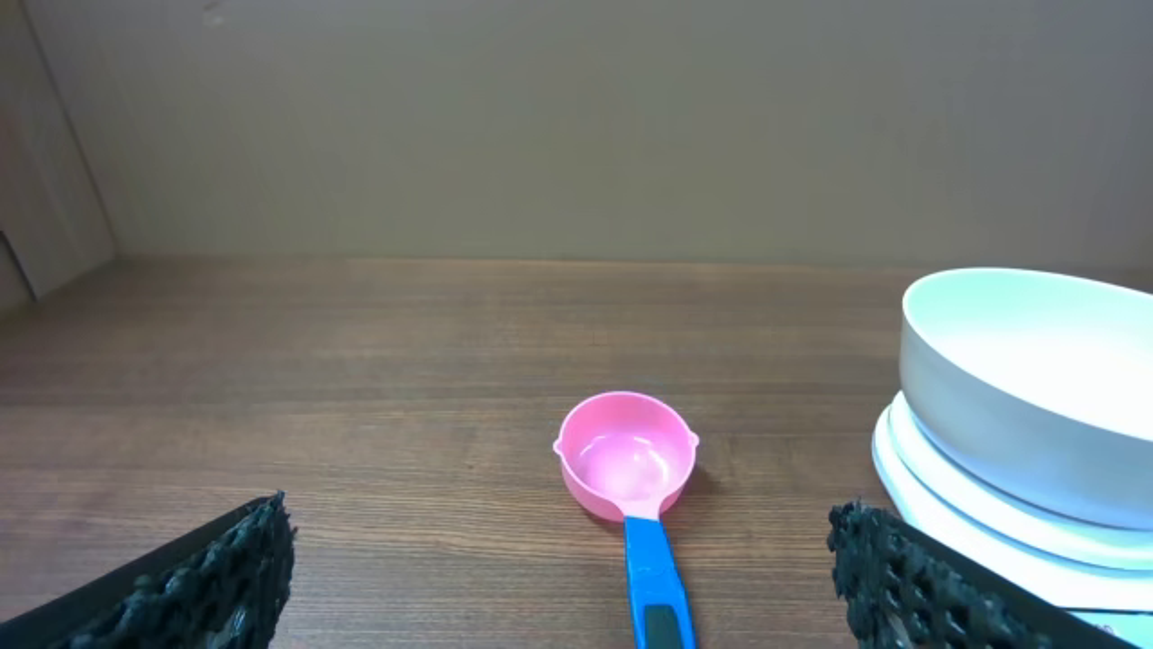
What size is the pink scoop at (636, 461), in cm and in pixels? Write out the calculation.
Physical size: about 7.5 cm
Edge pixels: (562, 424), (683, 485)
Apparent size = sqrt((683 - 562)^2 + (485 - 424)^2) = 136 px
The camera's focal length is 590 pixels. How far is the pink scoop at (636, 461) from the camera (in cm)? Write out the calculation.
Distance from the camera = focal length * physical size / apparent size = 590 * 7.5 / 136 = 32.5 cm
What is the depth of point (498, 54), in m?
0.537
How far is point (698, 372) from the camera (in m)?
0.439
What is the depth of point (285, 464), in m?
0.354
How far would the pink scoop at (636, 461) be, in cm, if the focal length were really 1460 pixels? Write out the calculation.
Distance from the camera = focal length * physical size / apparent size = 1460 * 7.5 / 136 = 80.5 cm
